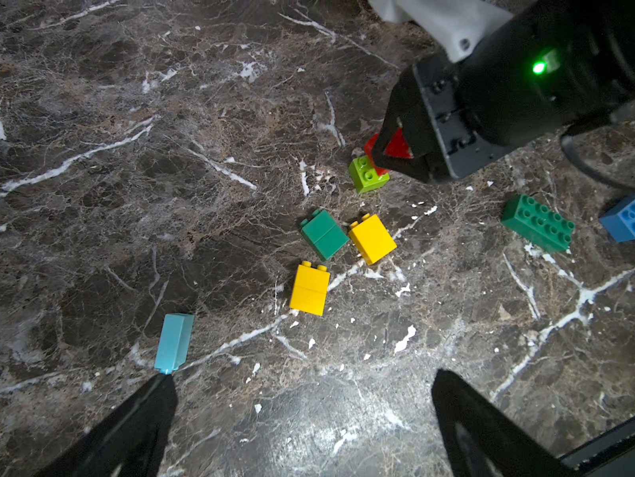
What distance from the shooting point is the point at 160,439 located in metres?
0.085

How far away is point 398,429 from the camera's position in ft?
0.835

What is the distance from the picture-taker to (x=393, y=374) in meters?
0.264

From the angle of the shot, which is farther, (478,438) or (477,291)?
(477,291)

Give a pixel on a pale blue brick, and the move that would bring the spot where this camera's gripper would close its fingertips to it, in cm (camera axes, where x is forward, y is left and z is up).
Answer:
(173,343), offset (11.2, 11.0, -3.0)

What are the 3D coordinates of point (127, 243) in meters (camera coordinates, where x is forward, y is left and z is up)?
(0.248, 0.186, -0.004)

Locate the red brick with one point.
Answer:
(395, 144)

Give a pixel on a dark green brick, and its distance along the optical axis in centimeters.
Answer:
(324, 235), 26.7 centimeters

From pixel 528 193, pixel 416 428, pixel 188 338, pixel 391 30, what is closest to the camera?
pixel 188 338

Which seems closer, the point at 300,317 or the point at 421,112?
the point at 421,112

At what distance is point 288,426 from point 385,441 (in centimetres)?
8.9

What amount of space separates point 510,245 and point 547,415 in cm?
15.9

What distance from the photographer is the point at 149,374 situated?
0.228m

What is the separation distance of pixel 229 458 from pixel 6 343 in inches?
8.37

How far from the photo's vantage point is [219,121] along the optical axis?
11.51 inches

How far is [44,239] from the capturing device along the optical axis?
0.775 feet

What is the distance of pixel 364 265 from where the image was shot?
0.283 m

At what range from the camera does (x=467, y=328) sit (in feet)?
0.941

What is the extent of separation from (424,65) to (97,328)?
1.032 ft

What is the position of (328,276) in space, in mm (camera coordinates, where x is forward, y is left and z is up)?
(259, -9, -33)
